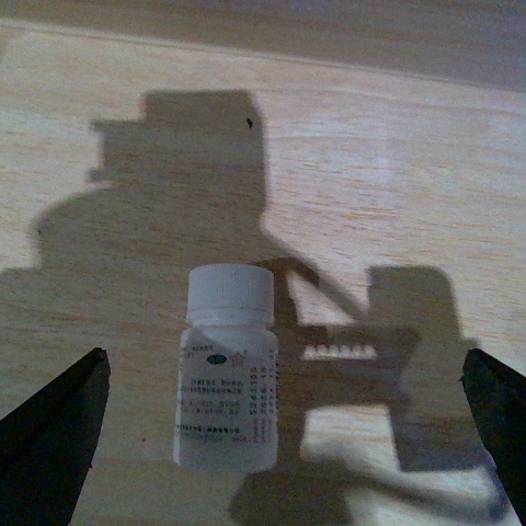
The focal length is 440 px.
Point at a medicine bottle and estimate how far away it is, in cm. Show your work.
Location: (228, 374)
Endpoints: (225, 264), (225, 470)
Size in pixels = 470 − 264 = 206 px
Physical size ≈ 5.5 cm
Depth = focal length × physical size / size in pixels = 440 × 5.5 / 206 = 11.7 cm
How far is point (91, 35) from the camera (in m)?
0.181
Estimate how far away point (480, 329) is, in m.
0.150
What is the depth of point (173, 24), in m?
0.183
